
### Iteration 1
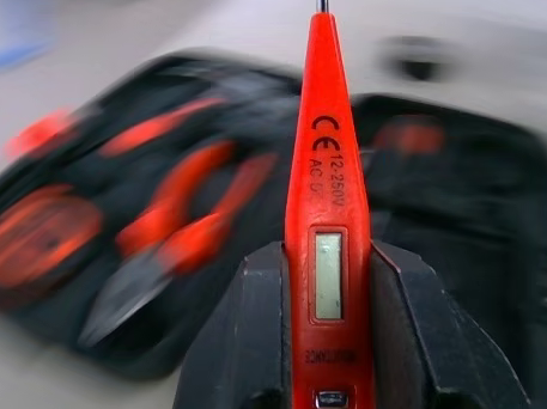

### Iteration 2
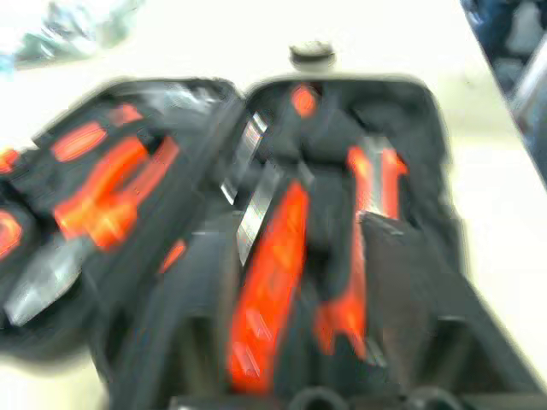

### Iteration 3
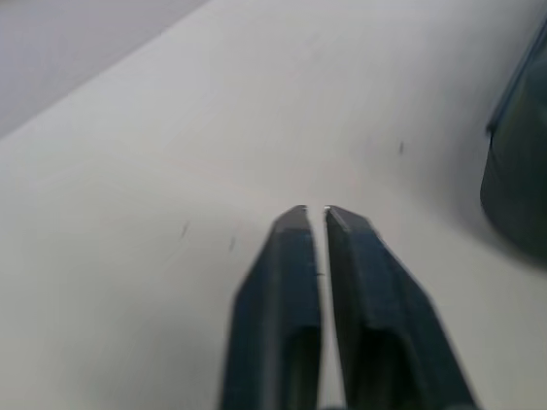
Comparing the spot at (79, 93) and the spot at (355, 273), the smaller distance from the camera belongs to the spot at (355, 273).
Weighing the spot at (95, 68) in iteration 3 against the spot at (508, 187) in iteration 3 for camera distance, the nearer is the spot at (508, 187) in iteration 3.
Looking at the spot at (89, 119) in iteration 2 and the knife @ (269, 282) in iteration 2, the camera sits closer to the knife @ (269, 282) in iteration 2.
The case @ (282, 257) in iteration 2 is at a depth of 15.1 cm.
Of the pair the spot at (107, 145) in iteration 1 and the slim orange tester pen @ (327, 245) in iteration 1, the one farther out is the spot at (107, 145) in iteration 1.
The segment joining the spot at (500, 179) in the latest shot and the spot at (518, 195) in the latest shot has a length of 0.8 cm.
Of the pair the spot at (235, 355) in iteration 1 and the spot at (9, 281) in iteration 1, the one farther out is the spot at (9, 281) in iteration 1.
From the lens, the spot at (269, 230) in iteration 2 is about 16.5 cm away.
